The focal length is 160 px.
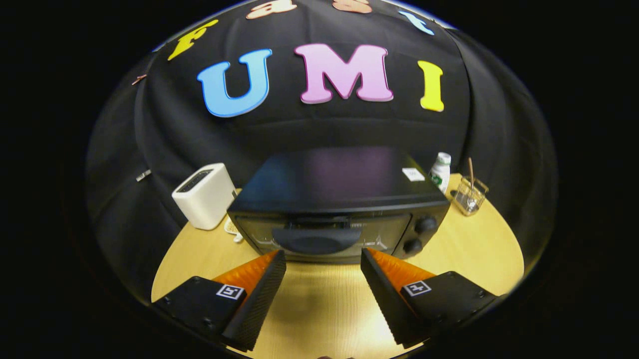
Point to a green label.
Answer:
(437, 179)

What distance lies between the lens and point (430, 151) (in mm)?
724

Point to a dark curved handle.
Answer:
[317,240]

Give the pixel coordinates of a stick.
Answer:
(471, 172)

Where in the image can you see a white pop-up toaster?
(204, 195)

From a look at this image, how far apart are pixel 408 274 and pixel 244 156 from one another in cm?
72.9

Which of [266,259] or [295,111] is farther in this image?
[295,111]

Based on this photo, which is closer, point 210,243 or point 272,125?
point 210,243

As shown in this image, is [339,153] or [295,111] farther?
[295,111]

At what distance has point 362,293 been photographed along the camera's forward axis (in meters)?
0.228

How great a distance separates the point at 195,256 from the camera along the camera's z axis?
29.6cm

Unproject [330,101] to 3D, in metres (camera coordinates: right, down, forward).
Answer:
(0.027, -0.380, 0.565)

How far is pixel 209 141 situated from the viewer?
580 millimetres

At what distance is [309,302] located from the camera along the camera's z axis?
22.2 cm

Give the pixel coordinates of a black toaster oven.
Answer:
(339,200)

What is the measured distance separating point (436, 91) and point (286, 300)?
1061 mm

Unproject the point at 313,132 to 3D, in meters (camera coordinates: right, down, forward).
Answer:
(-0.043, -0.249, 0.628)

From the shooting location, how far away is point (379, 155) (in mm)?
312

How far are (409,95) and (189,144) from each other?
3.473 ft

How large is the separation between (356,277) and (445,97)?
983 mm

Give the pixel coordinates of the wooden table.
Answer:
(469, 249)

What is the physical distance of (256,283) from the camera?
0.268ft

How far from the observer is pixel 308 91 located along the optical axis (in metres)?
0.533
